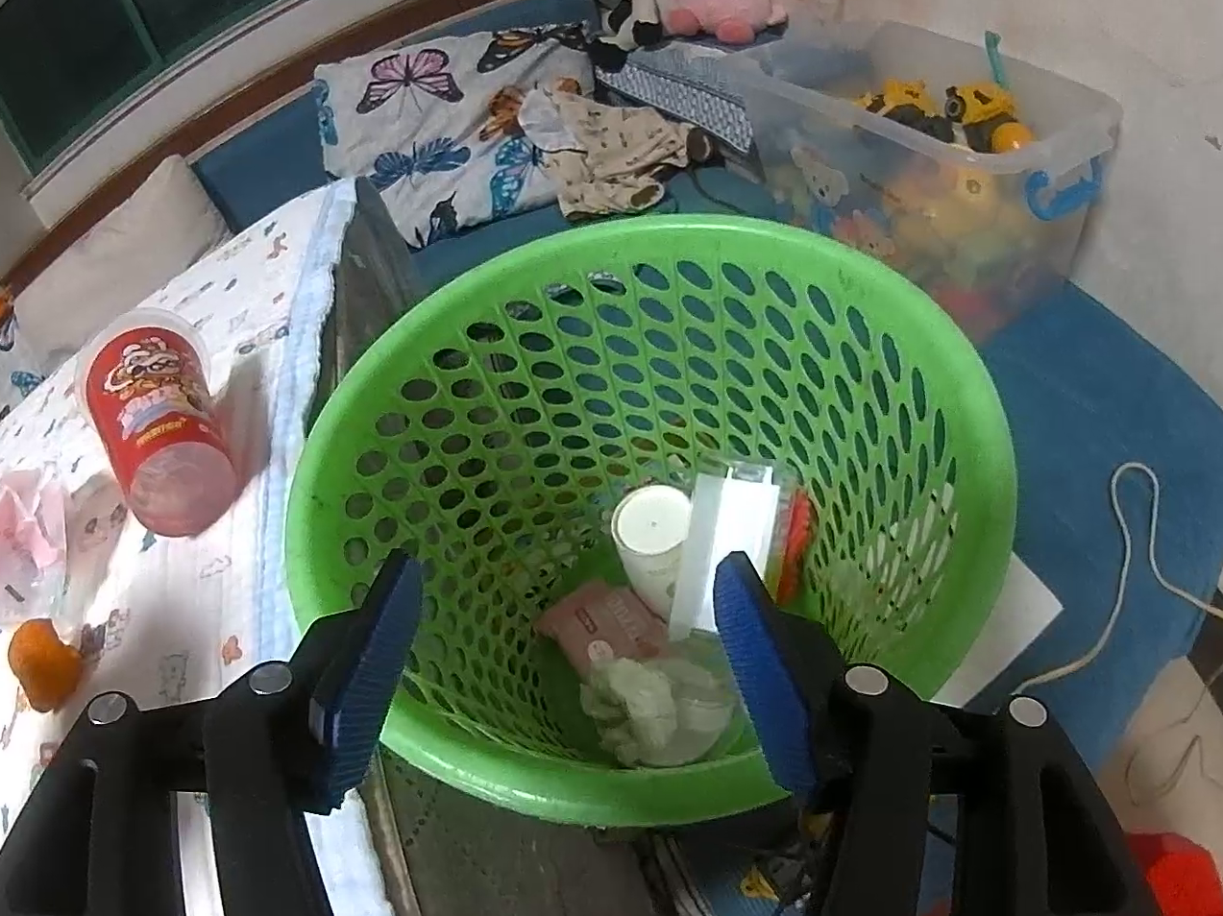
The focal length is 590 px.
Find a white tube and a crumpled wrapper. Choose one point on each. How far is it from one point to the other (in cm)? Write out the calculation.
White tube: pixel (649, 537), depth ≈ 35.4 cm
Crumpled wrapper: pixel (645, 705), depth ≈ 32.4 cm
Offset in the image plane ≈ 10.0 cm
Depth offset = 35.4 - 32.4 = 3.0 cm
Total distance = √(offset in the image plane² + depth offset²) = √(10.0² + 3.0²) = 10.4 cm
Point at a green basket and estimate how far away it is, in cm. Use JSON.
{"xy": [467, 388], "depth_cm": 30.8}
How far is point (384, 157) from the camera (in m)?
1.082
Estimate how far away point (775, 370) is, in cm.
30.7
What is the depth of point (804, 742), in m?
0.068
